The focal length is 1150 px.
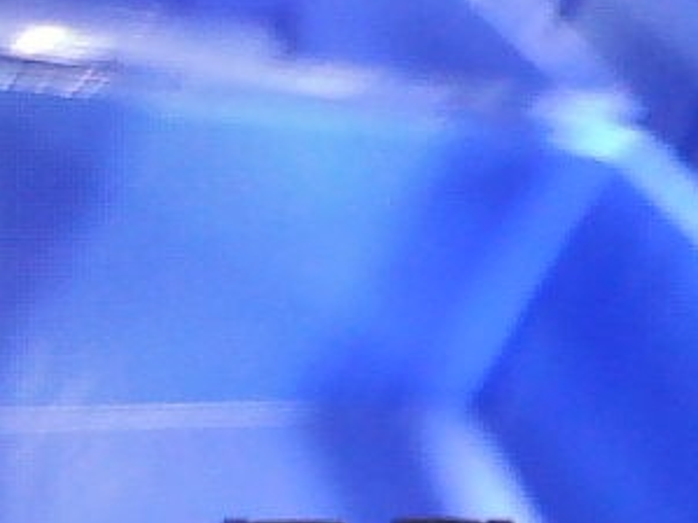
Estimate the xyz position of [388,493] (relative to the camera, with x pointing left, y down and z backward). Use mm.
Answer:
(-19, 109, -540)

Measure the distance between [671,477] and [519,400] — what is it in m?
0.106

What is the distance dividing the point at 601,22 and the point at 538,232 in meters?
0.338

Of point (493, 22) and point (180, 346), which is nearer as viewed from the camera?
point (180, 346)

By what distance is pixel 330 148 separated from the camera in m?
0.522

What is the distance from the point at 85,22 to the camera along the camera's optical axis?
88.4 cm

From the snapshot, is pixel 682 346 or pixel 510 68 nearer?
pixel 682 346

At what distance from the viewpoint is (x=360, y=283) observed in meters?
0.578

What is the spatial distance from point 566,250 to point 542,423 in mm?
94

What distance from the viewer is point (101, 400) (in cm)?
52.2

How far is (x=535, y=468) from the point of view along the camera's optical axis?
55.8 cm

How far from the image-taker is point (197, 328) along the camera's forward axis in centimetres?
54.9

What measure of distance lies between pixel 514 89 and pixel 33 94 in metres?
0.287

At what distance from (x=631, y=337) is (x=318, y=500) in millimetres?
165

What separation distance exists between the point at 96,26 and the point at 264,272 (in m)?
0.413

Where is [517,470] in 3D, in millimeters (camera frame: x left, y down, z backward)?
(-83, 103, -569)

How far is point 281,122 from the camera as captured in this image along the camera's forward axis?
1.656 ft

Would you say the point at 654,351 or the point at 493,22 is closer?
the point at 654,351

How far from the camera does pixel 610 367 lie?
0.548m

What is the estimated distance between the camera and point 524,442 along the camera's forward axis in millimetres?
569

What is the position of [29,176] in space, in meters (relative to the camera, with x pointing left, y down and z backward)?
(0.130, -0.035, -0.471)
